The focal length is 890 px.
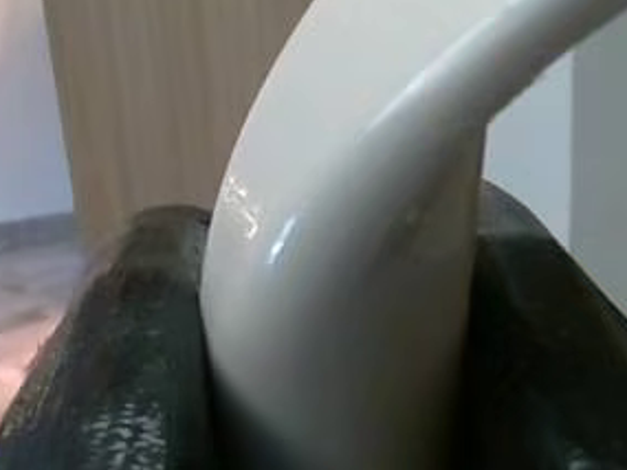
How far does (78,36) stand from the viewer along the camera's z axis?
1.041m

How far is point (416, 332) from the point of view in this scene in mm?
61

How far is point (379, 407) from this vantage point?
0.212ft

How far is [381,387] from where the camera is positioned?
6.4 centimetres

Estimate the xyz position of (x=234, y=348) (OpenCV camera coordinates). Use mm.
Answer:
(-6, 8, 65)

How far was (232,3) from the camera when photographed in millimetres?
1072

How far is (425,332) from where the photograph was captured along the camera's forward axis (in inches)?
2.42

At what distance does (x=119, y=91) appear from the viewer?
1.070 metres

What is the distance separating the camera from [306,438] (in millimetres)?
66

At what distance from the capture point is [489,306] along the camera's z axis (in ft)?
0.216
